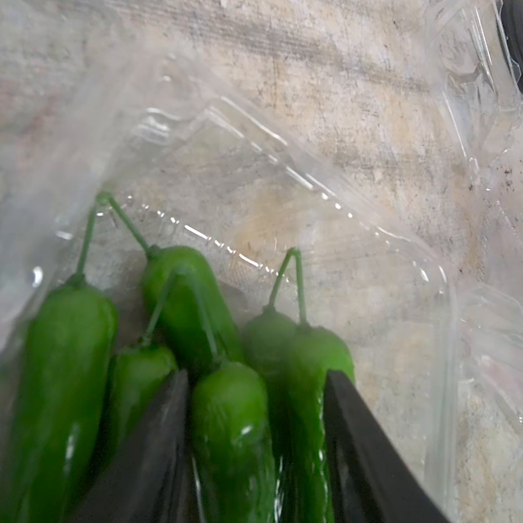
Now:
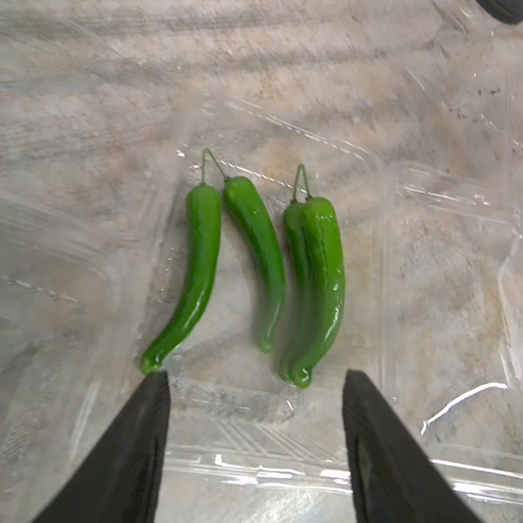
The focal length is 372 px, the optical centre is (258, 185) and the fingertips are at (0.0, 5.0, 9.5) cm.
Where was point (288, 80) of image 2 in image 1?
[303, 86]
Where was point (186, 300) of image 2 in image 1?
out of view
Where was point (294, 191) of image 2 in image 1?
[278, 282]
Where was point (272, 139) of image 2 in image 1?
[261, 183]
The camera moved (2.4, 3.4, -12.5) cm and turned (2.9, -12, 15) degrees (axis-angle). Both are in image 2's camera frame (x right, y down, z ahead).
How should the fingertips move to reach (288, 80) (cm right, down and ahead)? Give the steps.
Match in image 1: (303, 86)
Lens distortion: small
Without the rotation = (303, 86) rotated by (-2.9, 12, -15) degrees = (357, 83)
Parallax in x = 357 − 288 = 69 px
Pixels from centre = 357 − 258 = 99 px
Depth = (focal length × move right − pixels from centre × move ahead) / parallax = (372 × 2.4 − 99 × (-12.5)) / 69 = (892.8 − (-1237.5)) / 69 = 2130.3 / 69 = 30.9 cm
Right of the camera ≈ 2.5 cm
Down from the camera ≈ -8.1 cm
From the fingertips = (right, down, depth) − fingertips = (2.5, -8.1, 30.9) − (0.0, 5.0, 9.5) = (2.5, -13.1, 21.4) cm
Between the fingers? no
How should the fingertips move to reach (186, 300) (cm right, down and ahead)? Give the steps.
Match in image 1: out of view, so can't triangulate
Estimated depth ≈ 20.3 cm
Right of the camera ≈ -3.9 cm
Down from the camera ≈ 5.9 cm
From the fingertips = (right, down, depth) − fingertips = (-3.9, 5.9, 20.3) − (0.0, 5.0, 9.5) = (-3.9, 0.9, 10.8) cm
Between the fingers? no
